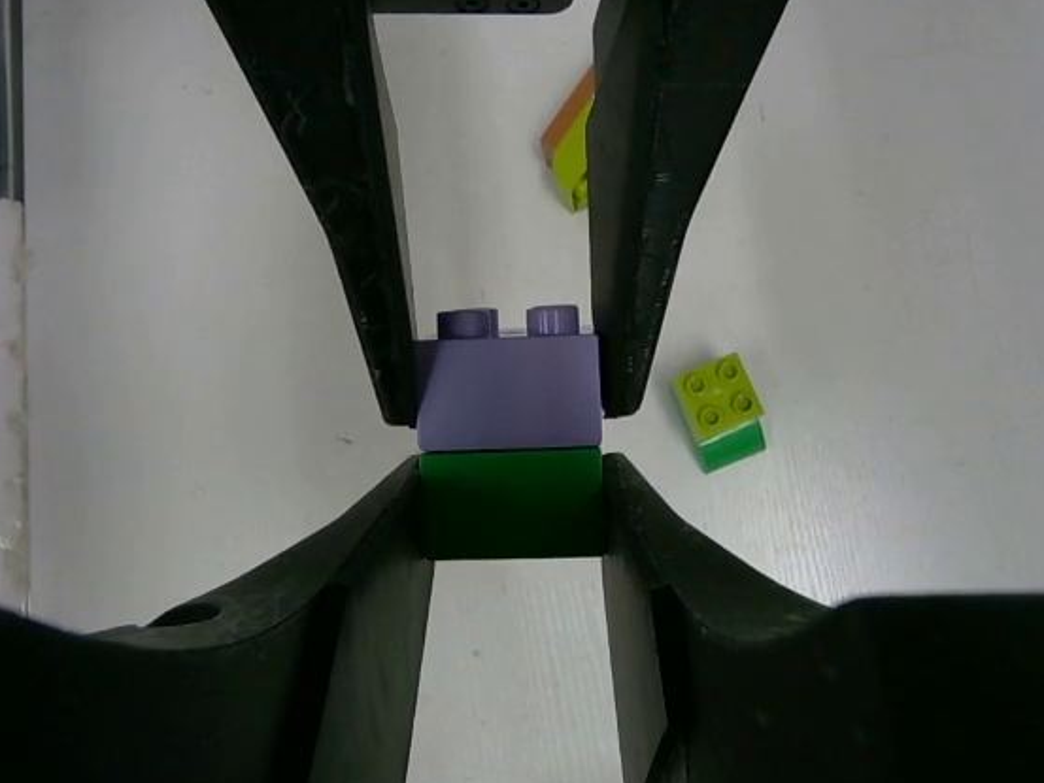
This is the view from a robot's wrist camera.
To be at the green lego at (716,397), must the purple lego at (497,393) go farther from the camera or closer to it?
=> farther
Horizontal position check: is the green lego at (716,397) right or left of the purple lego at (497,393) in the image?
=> right
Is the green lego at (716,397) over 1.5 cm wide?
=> yes
